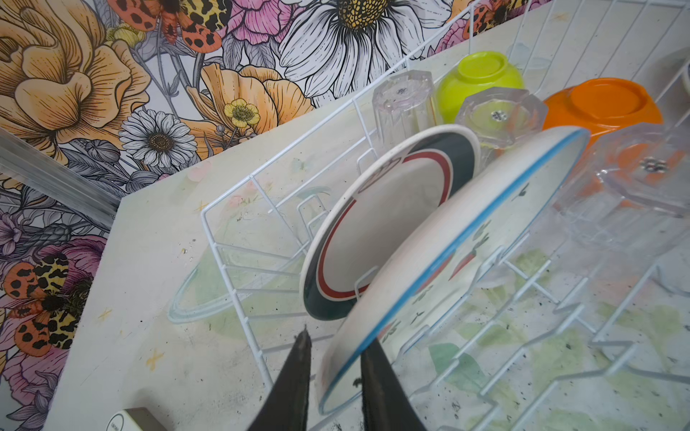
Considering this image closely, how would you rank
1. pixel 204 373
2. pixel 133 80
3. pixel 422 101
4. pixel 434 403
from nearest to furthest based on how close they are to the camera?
pixel 434 403, pixel 422 101, pixel 204 373, pixel 133 80

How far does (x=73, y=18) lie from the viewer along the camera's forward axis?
325 mm

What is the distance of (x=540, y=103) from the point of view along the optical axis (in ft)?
0.654

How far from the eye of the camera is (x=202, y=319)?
31.4cm

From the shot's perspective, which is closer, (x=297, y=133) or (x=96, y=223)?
(x=297, y=133)

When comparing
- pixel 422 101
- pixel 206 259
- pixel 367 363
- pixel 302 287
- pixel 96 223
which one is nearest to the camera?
pixel 367 363

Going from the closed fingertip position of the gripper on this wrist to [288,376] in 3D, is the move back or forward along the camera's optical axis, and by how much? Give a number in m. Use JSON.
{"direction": "back", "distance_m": 0.024}

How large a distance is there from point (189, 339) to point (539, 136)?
0.381m

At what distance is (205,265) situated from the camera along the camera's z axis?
359mm

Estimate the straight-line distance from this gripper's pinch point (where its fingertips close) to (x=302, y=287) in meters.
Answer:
0.064

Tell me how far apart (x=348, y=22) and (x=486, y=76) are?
25.3cm

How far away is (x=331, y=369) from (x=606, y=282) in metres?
0.282

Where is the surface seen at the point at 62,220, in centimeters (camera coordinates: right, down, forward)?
(-51.4, 2.3, 45.4)

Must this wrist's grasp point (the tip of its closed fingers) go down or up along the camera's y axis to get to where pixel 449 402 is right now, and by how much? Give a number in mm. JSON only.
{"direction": "down", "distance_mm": 105}

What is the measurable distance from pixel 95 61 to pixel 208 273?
34.4cm

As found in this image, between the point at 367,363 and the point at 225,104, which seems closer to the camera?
the point at 367,363

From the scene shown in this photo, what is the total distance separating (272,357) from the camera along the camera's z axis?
26.6cm

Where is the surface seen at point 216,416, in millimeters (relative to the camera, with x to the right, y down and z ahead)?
(-124, 203, 252)

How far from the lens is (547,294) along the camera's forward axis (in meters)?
0.225

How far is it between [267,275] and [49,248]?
42.0 centimetres

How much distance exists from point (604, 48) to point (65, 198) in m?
0.943

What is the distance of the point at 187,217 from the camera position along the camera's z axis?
426mm

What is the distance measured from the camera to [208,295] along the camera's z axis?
330 mm

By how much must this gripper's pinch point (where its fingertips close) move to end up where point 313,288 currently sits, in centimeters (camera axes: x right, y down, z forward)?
(-1.5, 0.1, 7.3)

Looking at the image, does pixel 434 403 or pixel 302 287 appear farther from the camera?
pixel 434 403

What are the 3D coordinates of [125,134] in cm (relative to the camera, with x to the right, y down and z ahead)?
(-39.0, -12.6, 44.9)

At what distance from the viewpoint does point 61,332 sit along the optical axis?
0.398 metres
